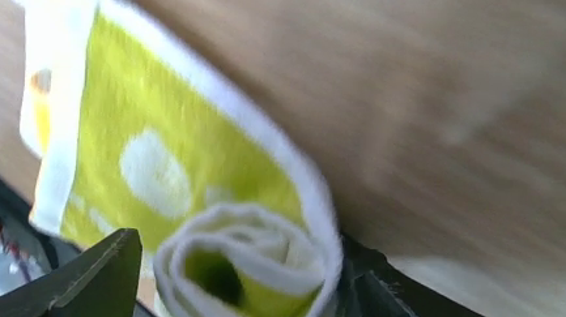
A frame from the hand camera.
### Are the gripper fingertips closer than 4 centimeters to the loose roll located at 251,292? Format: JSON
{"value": true}

